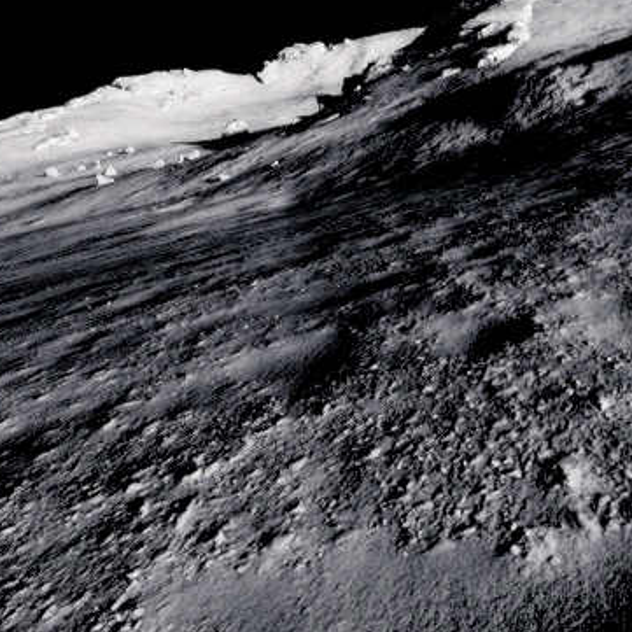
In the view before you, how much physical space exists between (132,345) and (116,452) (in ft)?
6.89

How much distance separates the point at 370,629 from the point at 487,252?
14.7 feet

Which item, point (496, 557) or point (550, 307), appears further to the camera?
point (550, 307)

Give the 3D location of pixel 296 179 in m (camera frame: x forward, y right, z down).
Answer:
(30.61, -1.04, -7.71)

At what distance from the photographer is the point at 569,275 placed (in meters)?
4.35

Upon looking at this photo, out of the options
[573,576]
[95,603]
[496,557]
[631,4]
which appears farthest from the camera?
[631,4]

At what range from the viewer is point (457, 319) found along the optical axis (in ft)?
13.2

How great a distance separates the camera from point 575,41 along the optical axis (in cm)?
4543

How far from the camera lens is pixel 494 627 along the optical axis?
170cm

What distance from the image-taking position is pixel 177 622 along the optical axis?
79.5 inches

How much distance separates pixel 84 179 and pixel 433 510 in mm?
83124

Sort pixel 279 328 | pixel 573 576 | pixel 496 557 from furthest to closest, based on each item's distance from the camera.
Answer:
pixel 279 328 > pixel 496 557 > pixel 573 576

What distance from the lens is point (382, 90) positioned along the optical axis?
178 ft

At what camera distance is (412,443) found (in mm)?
2682

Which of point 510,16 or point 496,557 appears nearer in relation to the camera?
point 496,557

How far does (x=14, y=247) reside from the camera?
27365 millimetres

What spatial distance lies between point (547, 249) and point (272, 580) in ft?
14.0

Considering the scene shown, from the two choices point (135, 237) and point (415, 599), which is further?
point (135, 237)

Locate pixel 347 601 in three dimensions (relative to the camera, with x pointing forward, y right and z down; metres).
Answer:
(1.93, 0.11, 0.91)

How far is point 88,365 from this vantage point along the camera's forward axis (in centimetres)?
493

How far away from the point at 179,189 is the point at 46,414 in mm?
39057

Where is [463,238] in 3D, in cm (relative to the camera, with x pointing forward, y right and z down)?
(663, 178, -95)

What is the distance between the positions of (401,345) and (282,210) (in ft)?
61.5
